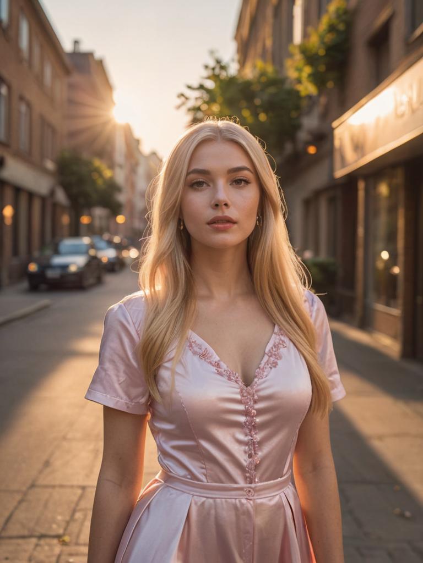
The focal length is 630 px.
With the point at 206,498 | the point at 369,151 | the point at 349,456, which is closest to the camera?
the point at 206,498

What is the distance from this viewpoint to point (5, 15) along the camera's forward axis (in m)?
22.4

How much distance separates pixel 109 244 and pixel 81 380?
80.9 ft

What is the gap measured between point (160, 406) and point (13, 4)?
25.2m

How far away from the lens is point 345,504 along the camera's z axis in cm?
396

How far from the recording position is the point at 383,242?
1112 centimetres

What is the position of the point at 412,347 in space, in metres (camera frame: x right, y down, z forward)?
(2.91, 0.95, 9.14)

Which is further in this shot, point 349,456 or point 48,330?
point 48,330

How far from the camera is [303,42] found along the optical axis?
13.7 meters

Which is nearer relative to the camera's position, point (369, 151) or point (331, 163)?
point (369, 151)

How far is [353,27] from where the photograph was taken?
12.7m

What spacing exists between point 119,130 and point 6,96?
48.2 meters

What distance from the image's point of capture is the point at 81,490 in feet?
13.6

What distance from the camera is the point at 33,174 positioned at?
2706 centimetres

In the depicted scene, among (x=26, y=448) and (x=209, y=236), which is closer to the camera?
(x=209, y=236)

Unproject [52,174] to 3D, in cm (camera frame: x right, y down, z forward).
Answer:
(-802, -541, 3173)

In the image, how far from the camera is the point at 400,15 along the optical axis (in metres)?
9.47

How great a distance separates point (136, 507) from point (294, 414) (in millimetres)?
506

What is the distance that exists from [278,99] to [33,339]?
9.83 metres

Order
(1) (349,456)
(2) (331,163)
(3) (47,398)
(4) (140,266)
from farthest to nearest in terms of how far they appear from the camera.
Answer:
(2) (331,163), (3) (47,398), (1) (349,456), (4) (140,266)

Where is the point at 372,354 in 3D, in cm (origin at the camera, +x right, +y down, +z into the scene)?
(240, 109, 939)

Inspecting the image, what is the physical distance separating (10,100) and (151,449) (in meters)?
21.2

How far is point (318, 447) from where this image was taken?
1.84 metres
